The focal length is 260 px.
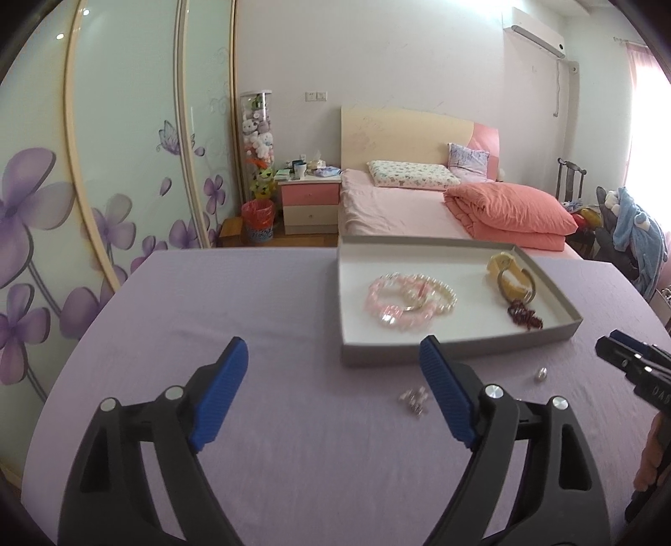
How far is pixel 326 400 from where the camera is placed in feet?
0.678

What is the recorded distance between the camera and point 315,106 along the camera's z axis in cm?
178.8

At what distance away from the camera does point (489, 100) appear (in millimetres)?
1667

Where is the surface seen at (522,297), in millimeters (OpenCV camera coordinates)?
(269, 34, 295)

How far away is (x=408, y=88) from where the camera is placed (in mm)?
1690

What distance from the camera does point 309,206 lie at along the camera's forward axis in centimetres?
192.5

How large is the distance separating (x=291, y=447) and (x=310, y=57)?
233.5cm

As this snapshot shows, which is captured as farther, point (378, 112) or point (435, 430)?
point (378, 112)

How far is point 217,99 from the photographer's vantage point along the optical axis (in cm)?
141.5

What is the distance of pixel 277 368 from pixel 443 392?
0.607ft

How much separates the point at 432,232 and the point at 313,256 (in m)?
0.943

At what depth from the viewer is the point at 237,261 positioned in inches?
15.19

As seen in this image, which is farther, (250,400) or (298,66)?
(298,66)

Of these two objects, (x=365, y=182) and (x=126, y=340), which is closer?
(x=126, y=340)

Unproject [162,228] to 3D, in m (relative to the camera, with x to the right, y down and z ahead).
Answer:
(-0.853, -0.225, 1.063)

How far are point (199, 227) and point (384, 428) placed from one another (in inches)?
61.70

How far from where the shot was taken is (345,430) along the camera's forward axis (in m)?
0.183

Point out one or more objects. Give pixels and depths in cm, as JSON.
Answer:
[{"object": "lilac cloth", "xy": [251, 303], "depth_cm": 31.0}]
